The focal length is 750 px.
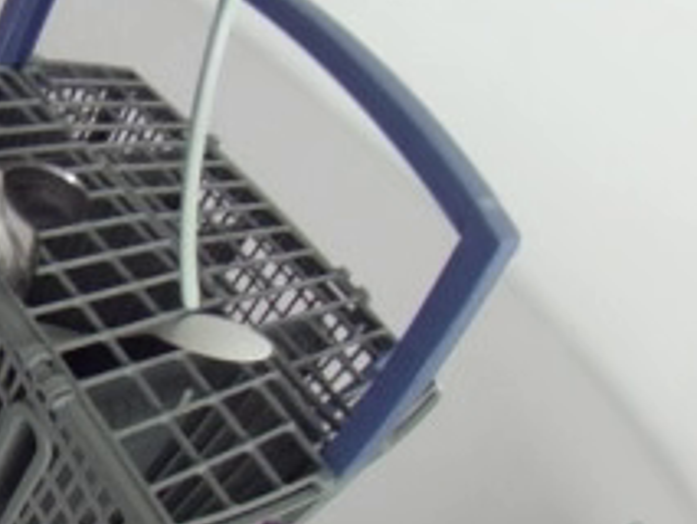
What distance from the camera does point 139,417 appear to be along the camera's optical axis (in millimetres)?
194

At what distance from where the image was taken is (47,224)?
21.8 cm

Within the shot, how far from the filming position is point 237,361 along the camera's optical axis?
0.706 ft

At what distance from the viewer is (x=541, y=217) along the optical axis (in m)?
0.756

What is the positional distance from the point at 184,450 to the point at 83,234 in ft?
0.275

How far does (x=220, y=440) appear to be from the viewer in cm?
20.4

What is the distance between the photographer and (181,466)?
191 mm

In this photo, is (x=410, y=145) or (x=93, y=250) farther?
(x=93, y=250)

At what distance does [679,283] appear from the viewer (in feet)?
2.274

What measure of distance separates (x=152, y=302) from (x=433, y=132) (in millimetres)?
101

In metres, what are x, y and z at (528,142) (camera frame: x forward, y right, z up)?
(0.748, 0.191, 0.121)

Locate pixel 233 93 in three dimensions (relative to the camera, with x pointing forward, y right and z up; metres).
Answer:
(0.727, -0.106, 0.167)

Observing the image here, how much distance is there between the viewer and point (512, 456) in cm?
53.0

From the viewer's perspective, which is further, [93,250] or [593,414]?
[593,414]

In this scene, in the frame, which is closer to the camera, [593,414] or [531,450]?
[531,450]

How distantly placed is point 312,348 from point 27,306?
0.328ft

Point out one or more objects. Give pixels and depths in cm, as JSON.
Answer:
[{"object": "basket", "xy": [4, 456], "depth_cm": 21.1}, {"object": "metal spoon", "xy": [21, 214], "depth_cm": 19.4}]

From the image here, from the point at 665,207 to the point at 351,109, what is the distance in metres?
0.361
